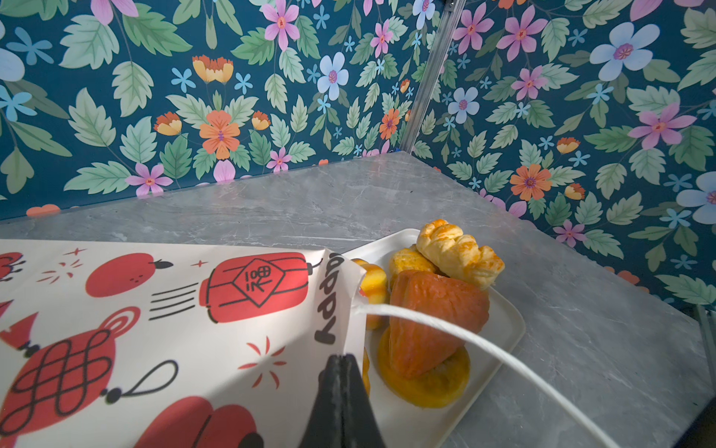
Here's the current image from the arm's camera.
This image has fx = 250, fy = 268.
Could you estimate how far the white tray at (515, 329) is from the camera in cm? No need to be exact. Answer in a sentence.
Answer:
The range from the camera to the white tray at (515, 329) is 34 centimetres.
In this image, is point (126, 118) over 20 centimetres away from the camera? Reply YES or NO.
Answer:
YES
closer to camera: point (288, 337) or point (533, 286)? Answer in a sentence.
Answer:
In the depth comparison of point (288, 337) and point (533, 286), the closer one is point (288, 337).
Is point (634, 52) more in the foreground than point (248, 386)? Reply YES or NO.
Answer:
NO
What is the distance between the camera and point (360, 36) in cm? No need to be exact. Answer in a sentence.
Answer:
Measured from the camera, point (360, 36) is 54 centimetres away.
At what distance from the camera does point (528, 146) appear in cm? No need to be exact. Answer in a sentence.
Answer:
Seen from the camera, point (528, 146) lies at a depth of 62 centimetres.
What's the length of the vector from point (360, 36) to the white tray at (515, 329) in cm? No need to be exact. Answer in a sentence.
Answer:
The distance from point (360, 36) to the white tray at (515, 329) is 59 centimetres.
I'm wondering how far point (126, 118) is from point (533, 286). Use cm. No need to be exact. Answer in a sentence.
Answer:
In the real scene, point (533, 286) and point (126, 118) are separated by 70 centimetres, point to point.
